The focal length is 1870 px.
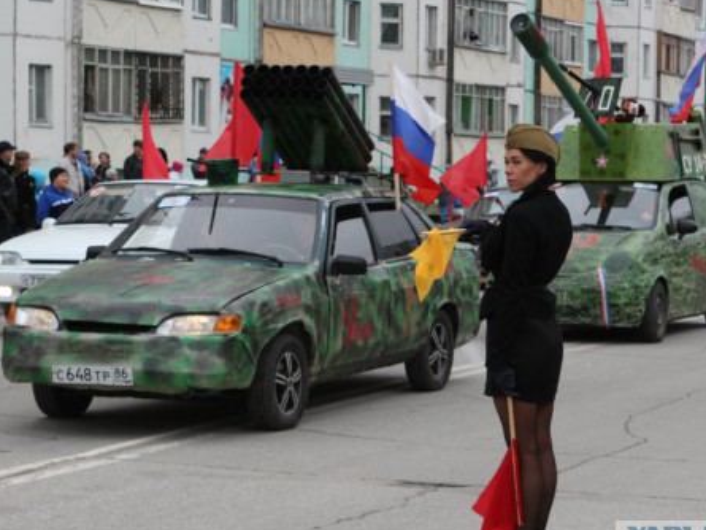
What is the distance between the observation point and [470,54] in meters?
63.2

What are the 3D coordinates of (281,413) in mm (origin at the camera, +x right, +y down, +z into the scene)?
(-453, 942, 11870)

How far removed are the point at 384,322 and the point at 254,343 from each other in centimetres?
205

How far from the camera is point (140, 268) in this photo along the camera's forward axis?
477 inches

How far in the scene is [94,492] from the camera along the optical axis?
952 cm

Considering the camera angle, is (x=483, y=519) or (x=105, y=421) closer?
(x=483, y=519)

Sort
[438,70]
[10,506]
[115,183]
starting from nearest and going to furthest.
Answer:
1. [10,506]
2. [115,183]
3. [438,70]

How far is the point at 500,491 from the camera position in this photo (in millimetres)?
7457

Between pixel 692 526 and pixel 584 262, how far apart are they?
32.7ft

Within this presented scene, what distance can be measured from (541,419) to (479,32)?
57.3 m

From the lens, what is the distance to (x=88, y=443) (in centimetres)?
1127

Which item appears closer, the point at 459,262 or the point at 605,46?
the point at 459,262

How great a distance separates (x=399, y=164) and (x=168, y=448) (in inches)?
159

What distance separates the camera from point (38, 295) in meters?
11.7

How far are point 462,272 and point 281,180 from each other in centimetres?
177

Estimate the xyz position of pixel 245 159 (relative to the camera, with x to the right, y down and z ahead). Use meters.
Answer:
(-1.15, -1.12, 19.85)

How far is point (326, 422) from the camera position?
12.5 metres

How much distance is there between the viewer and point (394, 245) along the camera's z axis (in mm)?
13856

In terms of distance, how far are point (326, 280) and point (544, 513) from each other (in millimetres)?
5203

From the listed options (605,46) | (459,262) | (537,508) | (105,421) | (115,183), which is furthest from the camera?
(605,46)

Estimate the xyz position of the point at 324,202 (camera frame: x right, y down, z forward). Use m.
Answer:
(-0.20, -0.44, 13.01)

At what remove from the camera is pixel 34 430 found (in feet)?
38.8

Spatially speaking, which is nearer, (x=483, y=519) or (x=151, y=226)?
(x=483, y=519)
